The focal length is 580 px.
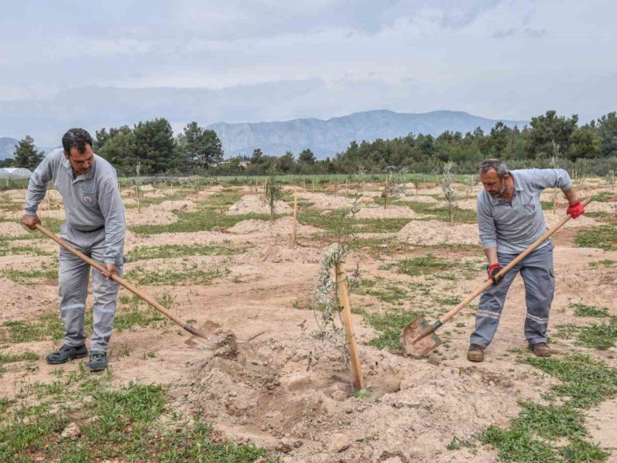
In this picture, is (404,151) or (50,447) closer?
(50,447)

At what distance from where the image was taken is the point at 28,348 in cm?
544

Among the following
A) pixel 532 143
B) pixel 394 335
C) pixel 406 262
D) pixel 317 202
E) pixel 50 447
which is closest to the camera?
pixel 50 447

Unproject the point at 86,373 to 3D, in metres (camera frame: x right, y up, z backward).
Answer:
(-1.82, -1.16, -4.67)

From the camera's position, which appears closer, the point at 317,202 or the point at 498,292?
the point at 498,292

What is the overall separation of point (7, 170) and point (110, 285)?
5594 cm

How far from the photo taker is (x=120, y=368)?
4.84 meters

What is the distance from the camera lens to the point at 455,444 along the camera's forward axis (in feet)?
11.3

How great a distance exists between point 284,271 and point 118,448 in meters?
6.45

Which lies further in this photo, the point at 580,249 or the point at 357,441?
the point at 580,249

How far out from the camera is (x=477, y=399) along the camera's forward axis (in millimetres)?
3952

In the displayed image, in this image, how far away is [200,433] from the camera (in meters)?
3.63

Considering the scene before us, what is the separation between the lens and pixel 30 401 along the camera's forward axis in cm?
410

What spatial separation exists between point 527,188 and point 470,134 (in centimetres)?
7427

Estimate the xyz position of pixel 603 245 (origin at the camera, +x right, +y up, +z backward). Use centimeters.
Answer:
(600, -28, -1207)

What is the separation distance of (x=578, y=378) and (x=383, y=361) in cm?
151

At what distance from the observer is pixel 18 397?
163 inches

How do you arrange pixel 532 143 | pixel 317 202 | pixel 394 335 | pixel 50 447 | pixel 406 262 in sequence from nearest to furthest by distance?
pixel 50 447
pixel 394 335
pixel 406 262
pixel 317 202
pixel 532 143

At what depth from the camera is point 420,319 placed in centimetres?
528

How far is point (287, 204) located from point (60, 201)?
438 inches

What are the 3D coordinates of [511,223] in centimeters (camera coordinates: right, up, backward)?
(181, 7, -527)

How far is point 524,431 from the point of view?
361cm

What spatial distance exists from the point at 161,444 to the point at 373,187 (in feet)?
122
